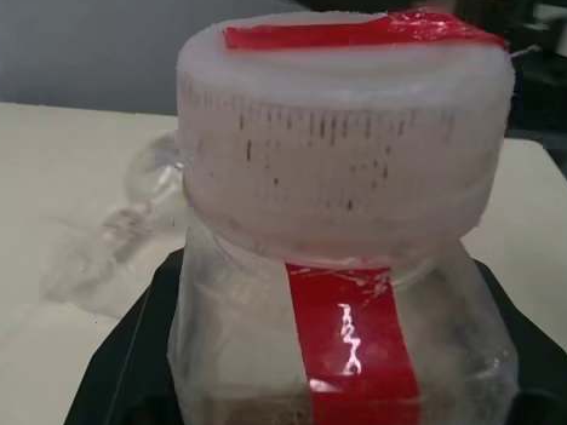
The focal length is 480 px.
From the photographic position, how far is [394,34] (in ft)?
0.21

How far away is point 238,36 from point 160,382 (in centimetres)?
4.5

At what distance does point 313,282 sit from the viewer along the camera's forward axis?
6.0cm

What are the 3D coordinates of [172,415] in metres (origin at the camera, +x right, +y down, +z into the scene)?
(-0.014, 0.026, 0.060)

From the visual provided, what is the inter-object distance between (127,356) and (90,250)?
0.800ft

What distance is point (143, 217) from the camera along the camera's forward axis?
33.8 centimetres

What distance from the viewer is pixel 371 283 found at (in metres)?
0.06

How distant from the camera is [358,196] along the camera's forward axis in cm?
5.6

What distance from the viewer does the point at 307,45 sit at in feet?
0.20

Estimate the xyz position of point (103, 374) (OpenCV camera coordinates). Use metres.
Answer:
(-0.024, 0.022, 0.062)

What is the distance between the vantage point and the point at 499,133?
2.39 inches

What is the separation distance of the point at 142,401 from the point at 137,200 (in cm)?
30.2

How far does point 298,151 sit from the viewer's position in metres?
0.06

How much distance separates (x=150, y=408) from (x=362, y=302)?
0.097 feet

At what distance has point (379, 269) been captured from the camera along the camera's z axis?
61 mm

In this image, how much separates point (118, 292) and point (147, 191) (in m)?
0.08

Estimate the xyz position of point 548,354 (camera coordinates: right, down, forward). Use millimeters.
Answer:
(38, 20, 68)
